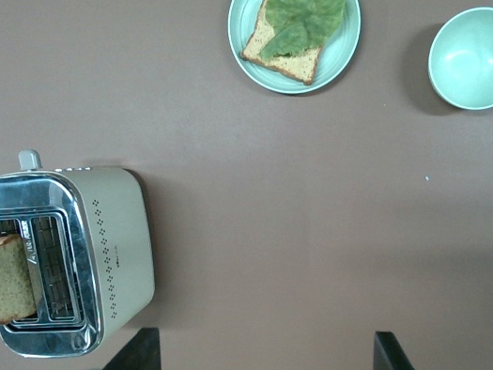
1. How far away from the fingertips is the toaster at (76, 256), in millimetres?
403
